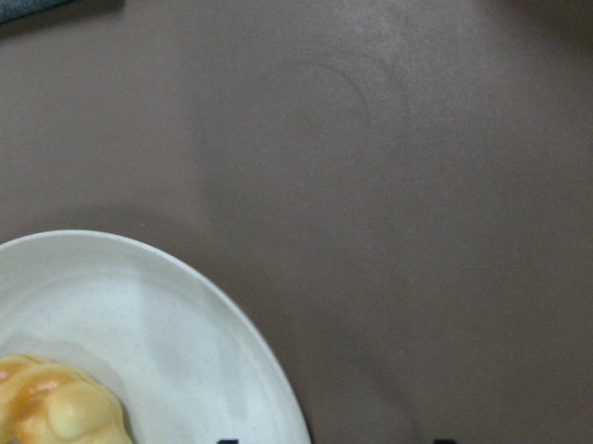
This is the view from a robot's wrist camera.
please estimate depth for point x=304, y=26
(in cm) Roughly is fine. Leave out the unit.
18
Camera-to-point x=546, y=147 range, in cm? Roughly is fine. Leave out the unit.
16
Which is closer to where the photo was taken from, point x=25, y=174 or point x=464, y=368?
point x=464, y=368
the depth at point x=278, y=240, in cm? Roughly is fine. Leave out the unit.
18
